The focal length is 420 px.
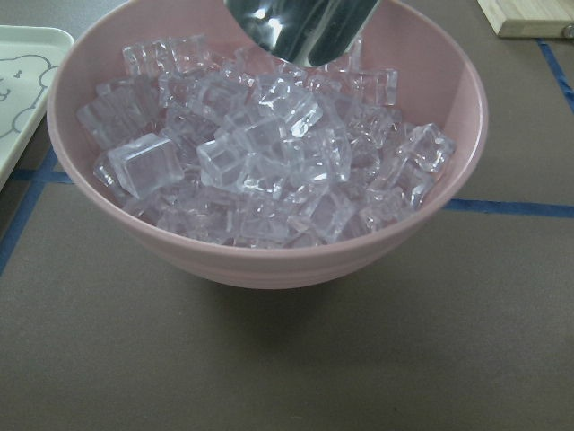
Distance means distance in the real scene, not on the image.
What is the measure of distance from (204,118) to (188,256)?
0.10m

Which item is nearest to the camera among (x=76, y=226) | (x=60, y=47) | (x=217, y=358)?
(x=217, y=358)

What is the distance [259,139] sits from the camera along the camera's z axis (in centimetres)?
20.5

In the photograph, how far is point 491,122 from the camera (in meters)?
0.33

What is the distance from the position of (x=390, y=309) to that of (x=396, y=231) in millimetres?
101

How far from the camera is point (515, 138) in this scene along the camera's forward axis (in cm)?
31.7

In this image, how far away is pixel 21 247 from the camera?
0.25 m

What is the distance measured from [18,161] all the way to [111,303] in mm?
135

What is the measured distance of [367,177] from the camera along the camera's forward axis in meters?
0.21

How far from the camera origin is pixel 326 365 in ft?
0.70

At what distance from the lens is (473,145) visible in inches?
7.03

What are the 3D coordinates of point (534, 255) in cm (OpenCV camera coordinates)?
(15.2, 2.3, 25.7)

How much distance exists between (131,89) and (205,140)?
49 mm

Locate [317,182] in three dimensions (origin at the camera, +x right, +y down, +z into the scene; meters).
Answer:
(0.014, -0.016, 0.195)

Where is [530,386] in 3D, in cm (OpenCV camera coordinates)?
(12.4, 8.6, 21.2)

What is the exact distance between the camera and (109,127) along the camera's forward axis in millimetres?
206

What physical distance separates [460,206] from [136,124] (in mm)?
207

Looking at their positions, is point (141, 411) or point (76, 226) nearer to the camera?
point (141, 411)

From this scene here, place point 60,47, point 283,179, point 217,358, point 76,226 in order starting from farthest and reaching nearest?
point 60,47, point 76,226, point 217,358, point 283,179

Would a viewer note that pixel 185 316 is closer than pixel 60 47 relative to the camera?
Yes

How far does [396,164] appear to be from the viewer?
8.30 inches

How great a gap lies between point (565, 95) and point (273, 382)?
1.097 ft

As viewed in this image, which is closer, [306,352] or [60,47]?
[306,352]
